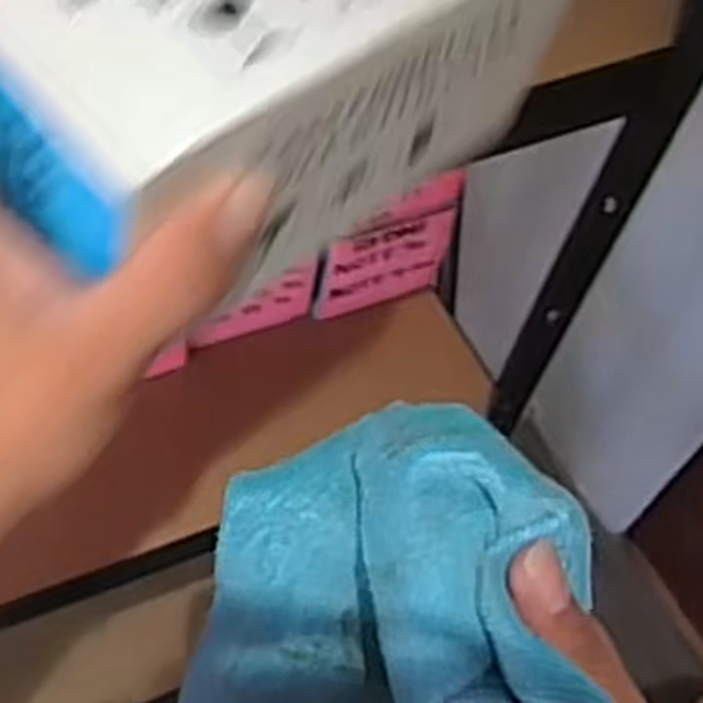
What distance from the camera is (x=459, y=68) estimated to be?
326 mm

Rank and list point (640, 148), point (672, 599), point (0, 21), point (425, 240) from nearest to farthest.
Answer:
point (0, 21), point (640, 148), point (425, 240), point (672, 599)

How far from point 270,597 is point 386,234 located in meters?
0.422

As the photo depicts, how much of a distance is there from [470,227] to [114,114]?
957 mm

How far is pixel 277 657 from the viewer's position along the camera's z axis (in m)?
0.393

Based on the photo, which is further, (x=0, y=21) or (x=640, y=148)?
(x=640, y=148)

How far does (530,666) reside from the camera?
13.07 inches

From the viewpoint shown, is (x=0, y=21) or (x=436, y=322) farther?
(x=436, y=322)

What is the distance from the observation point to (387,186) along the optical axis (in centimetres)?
35.2

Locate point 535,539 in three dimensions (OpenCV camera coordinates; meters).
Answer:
(0.055, 0.057, 0.352)

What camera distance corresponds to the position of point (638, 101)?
1.750ft

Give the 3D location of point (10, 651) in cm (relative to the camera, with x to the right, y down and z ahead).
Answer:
(-31.1, 27.4, 100.0)

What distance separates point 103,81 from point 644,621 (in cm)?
156.8

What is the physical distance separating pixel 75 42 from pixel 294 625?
0.216 m

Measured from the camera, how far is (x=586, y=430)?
1641 millimetres

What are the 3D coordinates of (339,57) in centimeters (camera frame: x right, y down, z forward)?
(-0.3, -7.2, 27.6)

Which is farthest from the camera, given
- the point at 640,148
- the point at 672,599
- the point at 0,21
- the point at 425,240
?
the point at 672,599

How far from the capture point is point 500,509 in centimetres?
35.5

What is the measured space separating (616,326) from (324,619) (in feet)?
3.811

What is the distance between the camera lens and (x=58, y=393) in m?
0.270

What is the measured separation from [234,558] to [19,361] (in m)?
0.141

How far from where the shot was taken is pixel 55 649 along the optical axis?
1004 millimetres
